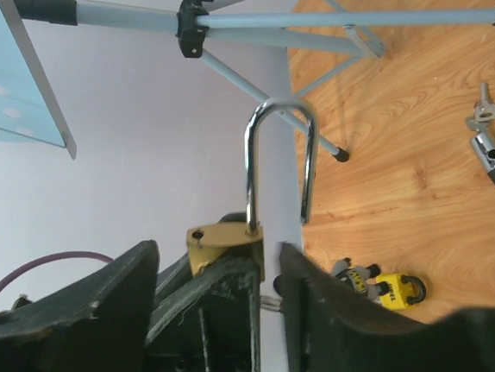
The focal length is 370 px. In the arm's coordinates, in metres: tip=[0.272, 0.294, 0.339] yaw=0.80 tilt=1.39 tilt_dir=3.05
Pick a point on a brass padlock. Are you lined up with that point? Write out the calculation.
Brass padlock: pixel (215, 237)
Spot straight below the gripper: (213, 249)
Gap right in the image ≈ 0.008 m
Gap up in the image ≈ 0.005 m
Image right, in the arm's axes = (cos(yaw), sin(yaw)) = (cos(0.80), sin(0.80)) = (0.697, 0.717)
Image up, in the arm's axes = (-sin(yaw), cos(yaw)) = (-0.717, 0.697)
Move = gap right * image right + gap up * image up = 0.008 * (0.697, 0.717) + 0.005 * (-0.717, 0.697) = (0.002, 0.009) m
New position = tip + move = (0.272, 0.294) + (0.002, 0.009) = (0.274, 0.303) m
Length of the move = sqrt(0.002^2 + 0.009^2) = 0.009 m
Lined up (within 0.02 m)? 0.009 < 0.02, so yes
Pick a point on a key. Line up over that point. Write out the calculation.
Key: pixel (484, 110)
Spot straight below the gripper: (213, 249)
Gap right in the image ≈ -0.141 m (measured parallel to the ground, though from here the point appears right of the landing spot)
Gap up in the image ≈ 0.110 m
Image right, in the arm's axes = (cos(yaw), sin(yaw)) = (cos(0.80), sin(0.80)) = (0.697, 0.717)
Image up, in the arm's axes = (-sin(yaw), cos(yaw)) = (-0.717, 0.697)
Move = gap right * image right + gap up * image up = -0.141 * (0.697, 0.717) + 0.110 * (-0.717, 0.697) = (-0.177, -0.024) m
New position = tip + move = (0.272, 0.294) + (-0.177, -0.024) = (0.095, 0.270) m
Length of the move = sqrt((-0.177)^2 + (-0.024)^2) = 0.179 m
Already lined up (within 0.02 m)? 0.179 >= 0.02, so no
